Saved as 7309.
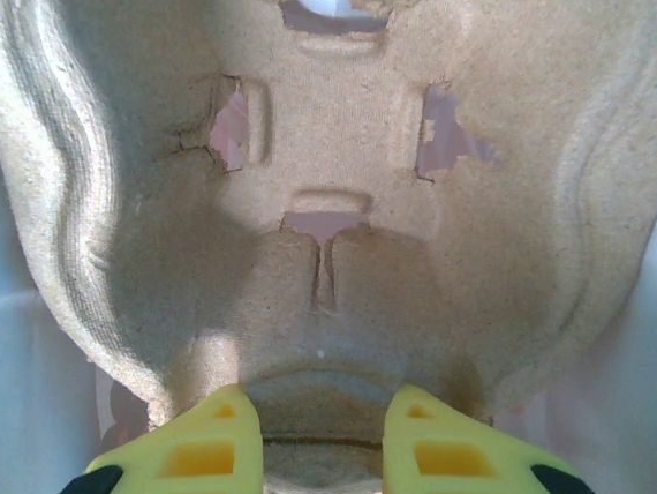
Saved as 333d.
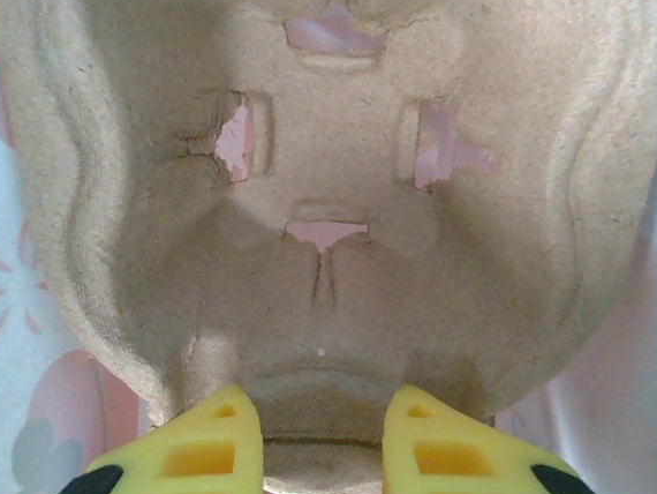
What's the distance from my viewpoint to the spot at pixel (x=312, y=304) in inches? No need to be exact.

Around 4 inches

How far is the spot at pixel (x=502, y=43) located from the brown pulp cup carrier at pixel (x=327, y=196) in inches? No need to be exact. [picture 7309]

Around 2 inches

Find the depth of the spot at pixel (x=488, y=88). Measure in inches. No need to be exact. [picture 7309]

Around 3 inches

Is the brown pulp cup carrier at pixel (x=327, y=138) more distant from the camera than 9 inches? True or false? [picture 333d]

False

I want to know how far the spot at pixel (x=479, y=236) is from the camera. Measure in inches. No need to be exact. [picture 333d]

Around 4 inches

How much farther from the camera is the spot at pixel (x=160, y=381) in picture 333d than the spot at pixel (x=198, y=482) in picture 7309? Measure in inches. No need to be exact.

1 inch

